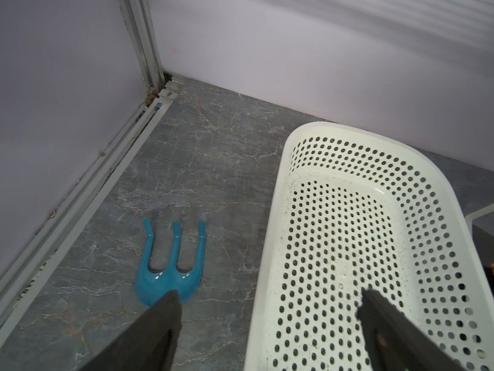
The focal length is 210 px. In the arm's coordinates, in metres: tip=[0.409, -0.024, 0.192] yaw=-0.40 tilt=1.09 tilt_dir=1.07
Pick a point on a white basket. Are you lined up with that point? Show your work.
White basket: pixel (367, 224)
Where the gripper would land if lowered vertically: (239, 324)
Offset right in the picture ≈ 0.193 m
Offset up in the picture ≈ 0.127 m
Picture right, in the arm's axes = (cos(yaw), sin(yaw)) = (cos(-0.40), sin(-0.40)) = (0.921, -0.389)
Picture up, in the arm's axes = (-sin(yaw), cos(yaw)) = (0.389, 0.921)
Move = offset right · picture right + offset up · picture up = 0.193 · (0.921, -0.389) + 0.127 · (0.389, 0.921) = (0.227, 0.042) m
Target = tip + move = (0.409, -0.024) + (0.227, 0.042) = (0.636, 0.018) m
Length of the move = √(0.227² + 0.042²) = 0.231 m
Lined up (within 0.02 m)? 0.231 ≥ 0.02, so no
